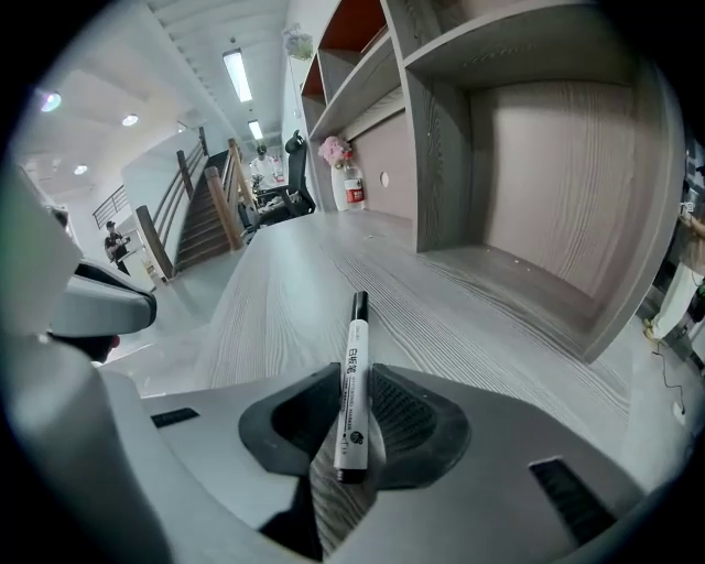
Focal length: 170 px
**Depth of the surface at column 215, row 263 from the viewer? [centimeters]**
The surface at column 215, row 263 sits about 201.6 cm away.

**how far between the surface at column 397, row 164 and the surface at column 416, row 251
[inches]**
approx 12.1 in

